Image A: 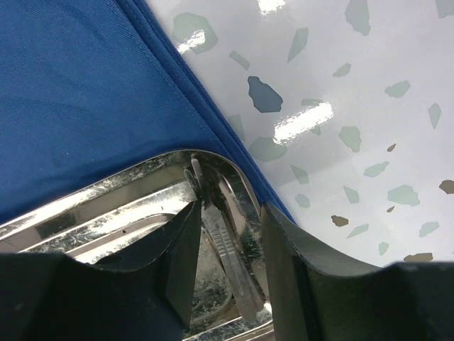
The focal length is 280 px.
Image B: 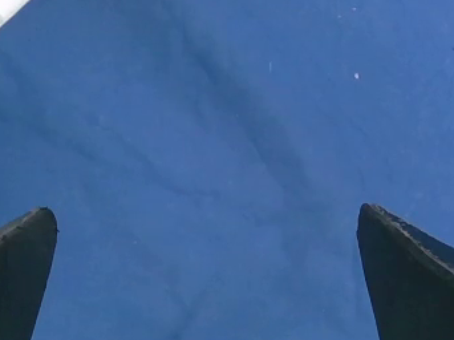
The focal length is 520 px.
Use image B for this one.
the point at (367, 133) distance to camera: 37.8 cm
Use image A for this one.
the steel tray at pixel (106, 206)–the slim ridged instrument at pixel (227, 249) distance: 7.4 cm
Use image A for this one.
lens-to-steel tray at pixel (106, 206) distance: 15.2 cm
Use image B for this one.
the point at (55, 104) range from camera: 33.9 cm
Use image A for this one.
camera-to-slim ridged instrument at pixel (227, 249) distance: 16.9 cm
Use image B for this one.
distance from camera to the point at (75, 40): 33.7 cm
